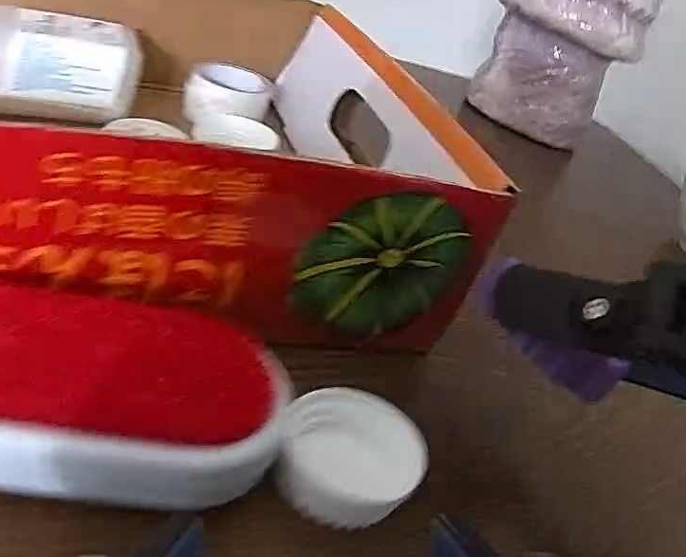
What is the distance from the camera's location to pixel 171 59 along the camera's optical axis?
37.7 cm

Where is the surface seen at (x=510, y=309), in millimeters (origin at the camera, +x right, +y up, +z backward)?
(45, -8, -187)

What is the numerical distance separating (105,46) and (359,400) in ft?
0.697

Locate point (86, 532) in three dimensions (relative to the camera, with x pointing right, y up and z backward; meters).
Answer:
(-0.061, -0.060, -0.154)

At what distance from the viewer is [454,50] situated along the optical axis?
1066 mm

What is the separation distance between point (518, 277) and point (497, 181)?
5.7 cm

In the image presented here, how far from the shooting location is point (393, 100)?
0.305m

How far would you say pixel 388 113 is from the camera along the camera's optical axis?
0.997ft

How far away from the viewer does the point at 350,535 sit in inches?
7.12

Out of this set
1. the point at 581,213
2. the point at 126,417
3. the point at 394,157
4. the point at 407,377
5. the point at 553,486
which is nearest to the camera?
the point at 126,417

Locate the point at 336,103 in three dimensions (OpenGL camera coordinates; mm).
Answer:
(-3, 87, -346)

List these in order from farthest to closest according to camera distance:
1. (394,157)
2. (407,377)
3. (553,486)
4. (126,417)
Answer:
(394,157)
(407,377)
(553,486)
(126,417)

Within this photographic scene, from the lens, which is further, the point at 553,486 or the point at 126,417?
the point at 553,486

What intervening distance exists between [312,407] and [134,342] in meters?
0.052

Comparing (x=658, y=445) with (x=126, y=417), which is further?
(x=658, y=445)

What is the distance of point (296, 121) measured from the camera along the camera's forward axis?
375 millimetres

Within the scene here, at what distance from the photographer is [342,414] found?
193 mm

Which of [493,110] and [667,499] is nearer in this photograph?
[667,499]

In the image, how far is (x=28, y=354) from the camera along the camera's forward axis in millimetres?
157

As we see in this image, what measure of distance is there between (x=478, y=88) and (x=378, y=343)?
390mm

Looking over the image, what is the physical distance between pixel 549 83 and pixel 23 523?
1.659ft

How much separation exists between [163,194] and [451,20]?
998 millimetres

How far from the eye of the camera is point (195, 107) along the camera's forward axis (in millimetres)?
353
